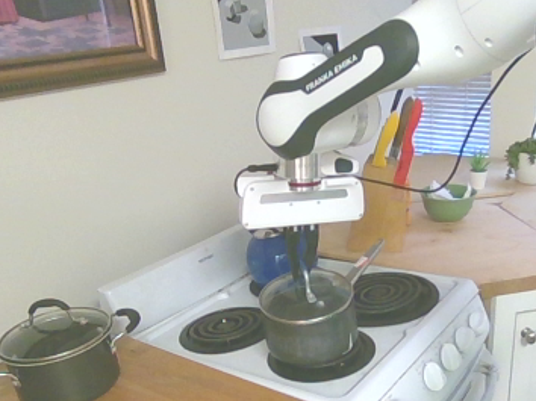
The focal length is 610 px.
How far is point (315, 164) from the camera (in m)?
0.902
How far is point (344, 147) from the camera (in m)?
0.830
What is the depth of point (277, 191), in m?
0.926
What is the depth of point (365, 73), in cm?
67.2
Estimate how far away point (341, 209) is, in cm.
96.4
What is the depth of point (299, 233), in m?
0.966
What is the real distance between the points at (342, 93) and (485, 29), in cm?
16.9
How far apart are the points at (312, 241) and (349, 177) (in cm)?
11.7
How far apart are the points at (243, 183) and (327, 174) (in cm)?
12.9
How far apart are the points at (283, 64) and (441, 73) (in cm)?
28.3
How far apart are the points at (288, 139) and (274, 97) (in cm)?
5.6
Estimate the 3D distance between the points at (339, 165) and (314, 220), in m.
0.095
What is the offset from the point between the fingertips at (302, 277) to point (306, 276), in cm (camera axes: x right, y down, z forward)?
0.8, -0.2, -1.1
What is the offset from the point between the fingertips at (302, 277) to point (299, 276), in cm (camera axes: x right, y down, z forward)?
-0.5, -0.2, -1.5
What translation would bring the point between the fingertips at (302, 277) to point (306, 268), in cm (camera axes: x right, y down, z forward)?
0.8, -1.5, -1.6
